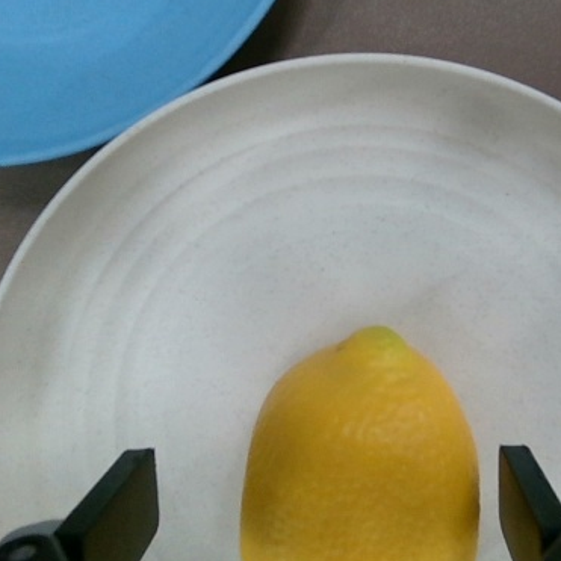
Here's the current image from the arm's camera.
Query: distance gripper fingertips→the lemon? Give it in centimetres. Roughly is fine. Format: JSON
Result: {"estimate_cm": 3}
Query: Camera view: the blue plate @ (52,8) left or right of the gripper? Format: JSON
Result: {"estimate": "left"}
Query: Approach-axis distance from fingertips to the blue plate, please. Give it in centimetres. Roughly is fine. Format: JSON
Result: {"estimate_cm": 3}
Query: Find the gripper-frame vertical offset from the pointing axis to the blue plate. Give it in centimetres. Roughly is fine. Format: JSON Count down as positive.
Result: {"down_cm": -13}
